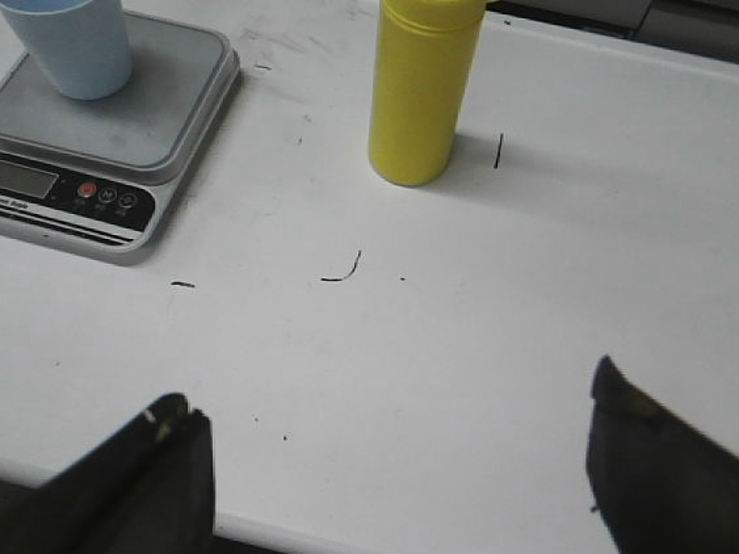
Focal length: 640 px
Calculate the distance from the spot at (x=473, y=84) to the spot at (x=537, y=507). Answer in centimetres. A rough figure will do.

35cm.

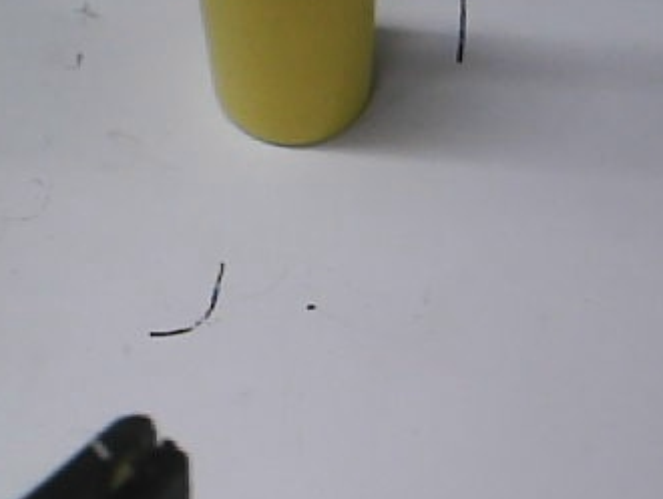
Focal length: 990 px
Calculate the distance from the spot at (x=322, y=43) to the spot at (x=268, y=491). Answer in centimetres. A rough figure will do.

15cm.

